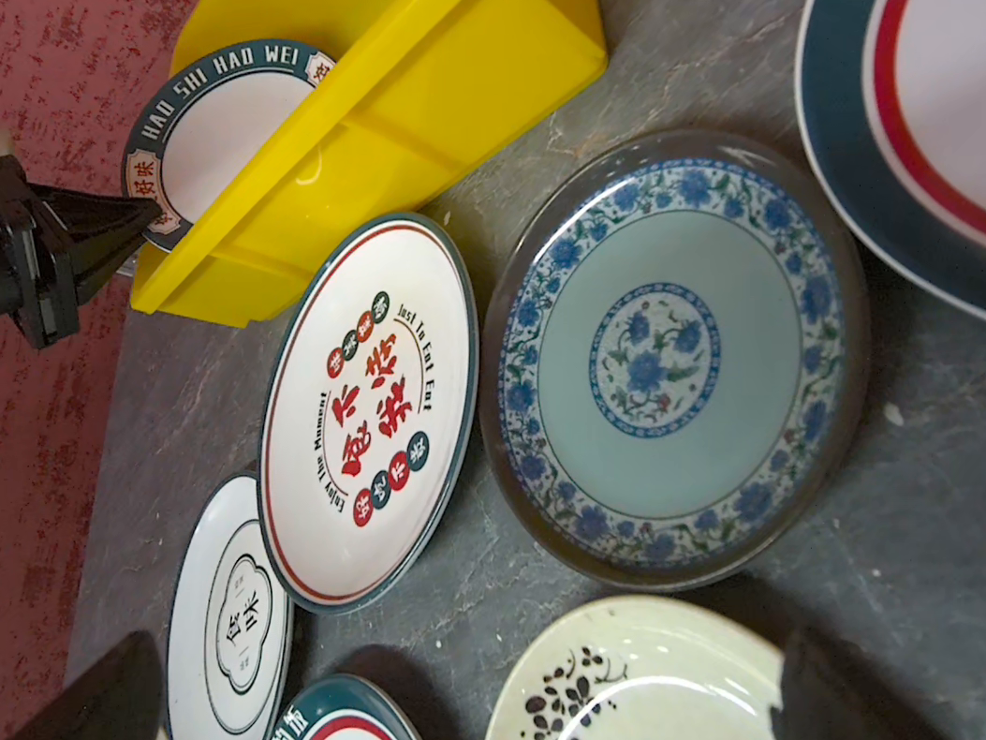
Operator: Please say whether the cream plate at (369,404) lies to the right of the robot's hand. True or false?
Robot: false
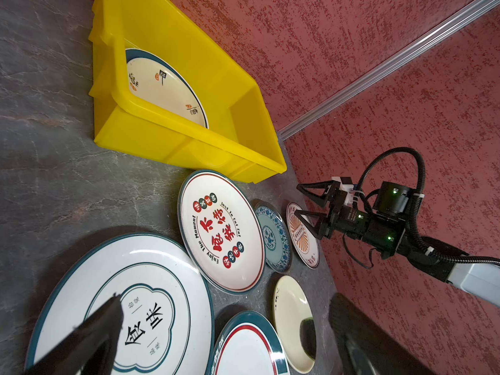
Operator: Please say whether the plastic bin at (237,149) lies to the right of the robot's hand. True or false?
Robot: true
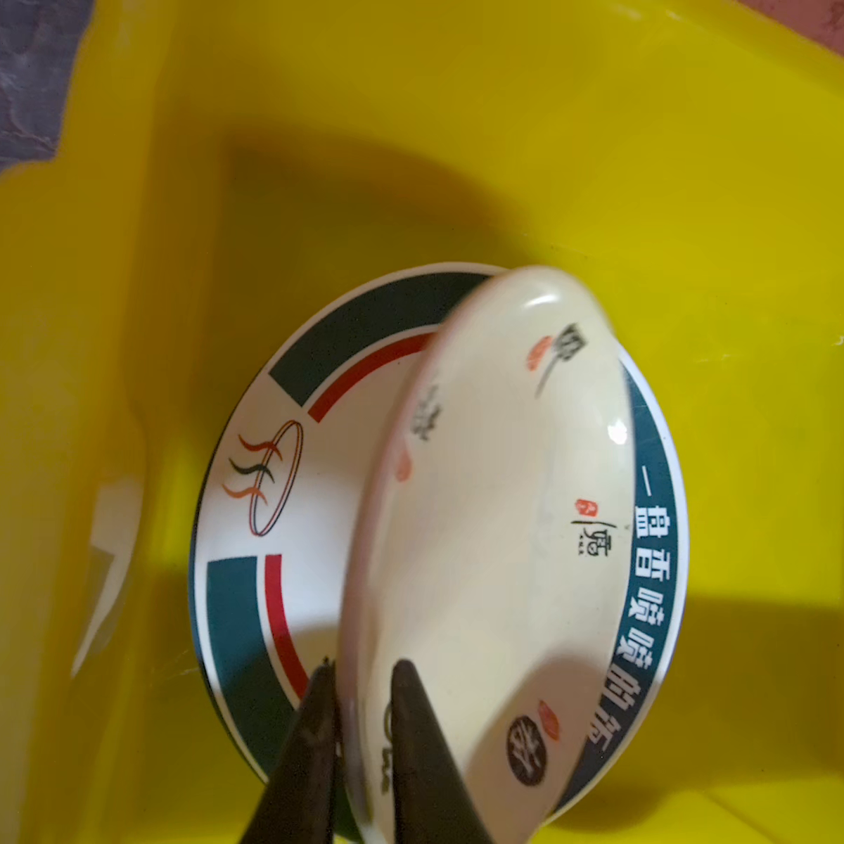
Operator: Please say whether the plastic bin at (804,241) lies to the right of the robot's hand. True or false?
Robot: true
